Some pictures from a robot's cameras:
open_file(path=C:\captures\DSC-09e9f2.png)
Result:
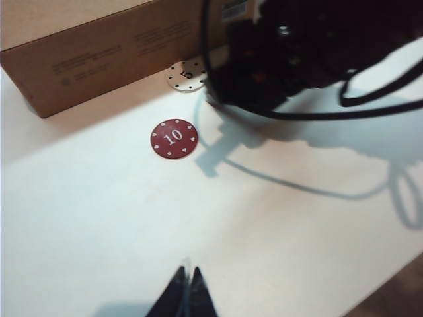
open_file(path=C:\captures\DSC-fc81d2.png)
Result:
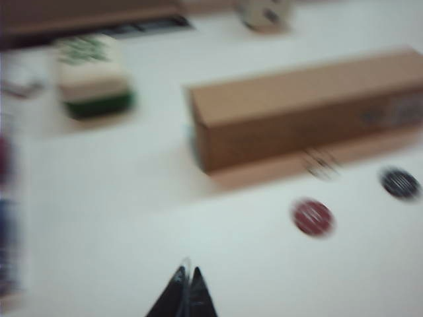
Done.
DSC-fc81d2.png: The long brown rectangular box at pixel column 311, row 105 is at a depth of 30 centimetres.
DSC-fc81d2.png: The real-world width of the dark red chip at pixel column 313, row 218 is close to 4 centimetres.
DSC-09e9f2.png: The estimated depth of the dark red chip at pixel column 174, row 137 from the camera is 25 centimetres.
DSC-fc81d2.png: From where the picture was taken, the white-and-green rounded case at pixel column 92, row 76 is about 35 centimetres away.
